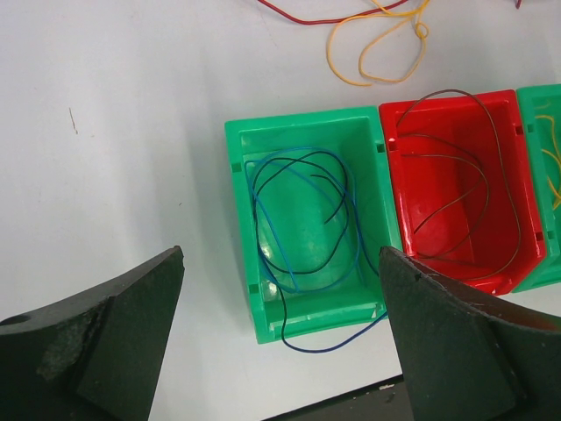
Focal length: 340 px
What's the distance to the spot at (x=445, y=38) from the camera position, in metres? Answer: 0.360m.
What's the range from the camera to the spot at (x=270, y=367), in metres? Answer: 0.322m.
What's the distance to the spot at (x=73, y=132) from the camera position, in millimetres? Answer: 311mm.
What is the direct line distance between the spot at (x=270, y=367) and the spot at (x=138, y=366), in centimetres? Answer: 24.1cm.
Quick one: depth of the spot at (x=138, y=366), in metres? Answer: 0.104m.
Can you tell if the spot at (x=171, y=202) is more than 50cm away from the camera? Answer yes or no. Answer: No.
